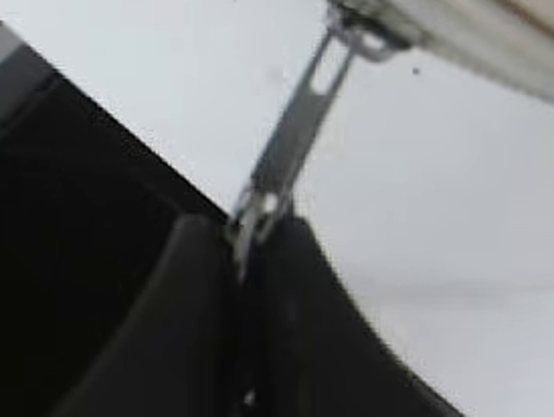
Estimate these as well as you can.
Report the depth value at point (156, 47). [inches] around 10.7 inches
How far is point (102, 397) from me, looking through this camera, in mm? around 82 millimeters
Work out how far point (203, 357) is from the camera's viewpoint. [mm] around 88 millimeters
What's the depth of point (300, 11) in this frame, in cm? around 25.6 centimeters
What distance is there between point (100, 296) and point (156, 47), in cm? around 26.0 centimeters
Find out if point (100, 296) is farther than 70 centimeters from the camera nope
